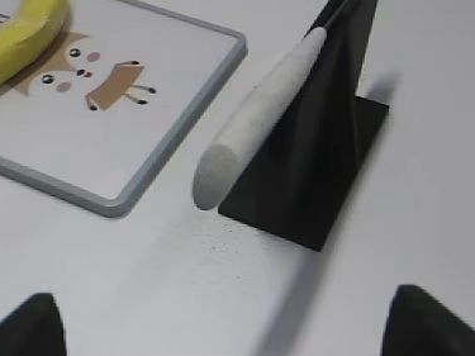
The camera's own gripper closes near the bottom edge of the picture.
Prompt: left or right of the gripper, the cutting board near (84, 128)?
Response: left

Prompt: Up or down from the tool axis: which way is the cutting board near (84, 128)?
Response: down

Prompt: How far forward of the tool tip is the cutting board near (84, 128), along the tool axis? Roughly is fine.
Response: 35 centimetres

